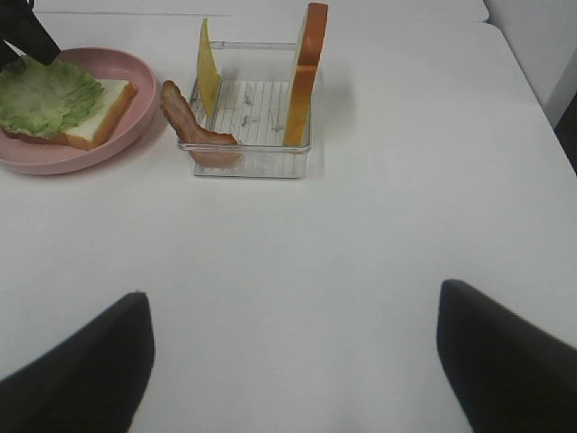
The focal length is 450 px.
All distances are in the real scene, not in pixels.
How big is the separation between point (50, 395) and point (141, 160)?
0.447 meters

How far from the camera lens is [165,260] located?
41.2cm

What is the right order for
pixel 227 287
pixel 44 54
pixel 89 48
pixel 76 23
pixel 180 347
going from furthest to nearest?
1. pixel 76 23
2. pixel 89 48
3. pixel 44 54
4. pixel 227 287
5. pixel 180 347

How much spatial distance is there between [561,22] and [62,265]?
57.8 cm

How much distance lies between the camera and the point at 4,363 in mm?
352

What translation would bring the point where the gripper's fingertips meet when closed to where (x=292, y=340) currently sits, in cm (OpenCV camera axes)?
(0.3, 8.1, 24.1)

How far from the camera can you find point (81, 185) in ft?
1.546

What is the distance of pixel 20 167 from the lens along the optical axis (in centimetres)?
45.6

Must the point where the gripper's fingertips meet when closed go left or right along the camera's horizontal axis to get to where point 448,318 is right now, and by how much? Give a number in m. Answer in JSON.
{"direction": "right", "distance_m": 0.040}

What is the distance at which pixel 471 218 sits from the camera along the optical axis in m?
0.440

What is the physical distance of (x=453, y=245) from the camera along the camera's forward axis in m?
0.420

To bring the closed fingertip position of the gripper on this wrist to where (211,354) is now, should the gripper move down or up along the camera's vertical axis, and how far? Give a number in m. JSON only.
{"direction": "down", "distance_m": 0.090}

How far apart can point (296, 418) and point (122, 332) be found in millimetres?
262

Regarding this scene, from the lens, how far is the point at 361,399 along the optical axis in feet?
1.092

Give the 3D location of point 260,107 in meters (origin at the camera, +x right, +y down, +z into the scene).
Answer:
(-0.035, -0.113, 0.552)

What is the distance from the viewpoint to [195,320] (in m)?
0.374

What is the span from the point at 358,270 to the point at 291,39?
1.272 feet

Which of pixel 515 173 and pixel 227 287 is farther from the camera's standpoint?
pixel 515 173

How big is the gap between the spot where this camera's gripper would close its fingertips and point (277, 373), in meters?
0.246

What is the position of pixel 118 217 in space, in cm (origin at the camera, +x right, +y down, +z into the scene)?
(-16.7, 1.7, 44.3)

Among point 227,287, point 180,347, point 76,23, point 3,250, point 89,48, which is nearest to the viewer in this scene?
point 180,347

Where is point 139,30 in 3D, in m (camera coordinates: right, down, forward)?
(-0.218, -0.248, 0.663)

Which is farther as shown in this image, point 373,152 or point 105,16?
point 105,16

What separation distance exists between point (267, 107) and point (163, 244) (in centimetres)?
22.0

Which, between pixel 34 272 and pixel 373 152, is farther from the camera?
pixel 373 152

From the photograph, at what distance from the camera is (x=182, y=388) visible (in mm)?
339

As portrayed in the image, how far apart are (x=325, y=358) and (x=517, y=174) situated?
0.948 ft
